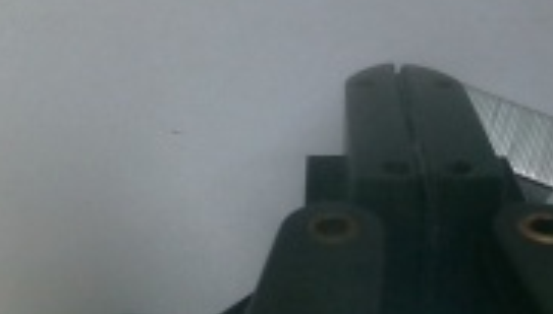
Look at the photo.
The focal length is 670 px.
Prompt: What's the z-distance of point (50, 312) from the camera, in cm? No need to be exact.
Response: 11 cm.

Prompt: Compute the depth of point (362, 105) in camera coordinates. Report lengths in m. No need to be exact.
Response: 0.09 m.

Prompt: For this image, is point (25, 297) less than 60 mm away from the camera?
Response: No.

